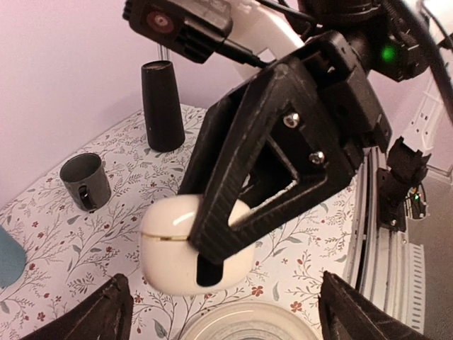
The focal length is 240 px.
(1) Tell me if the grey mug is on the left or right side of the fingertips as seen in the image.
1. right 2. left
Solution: 2. left
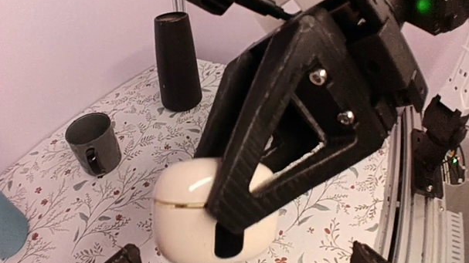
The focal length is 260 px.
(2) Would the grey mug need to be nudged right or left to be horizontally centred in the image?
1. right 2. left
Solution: 1. right
